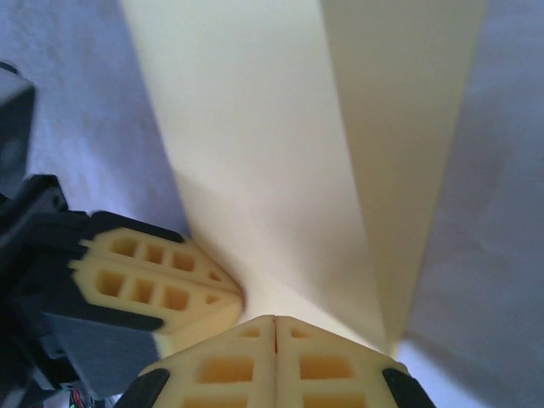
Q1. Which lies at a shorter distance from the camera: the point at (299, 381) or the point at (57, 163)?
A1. the point at (299, 381)

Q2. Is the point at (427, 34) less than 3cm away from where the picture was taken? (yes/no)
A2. no

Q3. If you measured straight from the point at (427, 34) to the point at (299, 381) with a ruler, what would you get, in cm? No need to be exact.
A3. approximately 8cm

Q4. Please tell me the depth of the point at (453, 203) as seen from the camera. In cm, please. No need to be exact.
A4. approximately 8cm

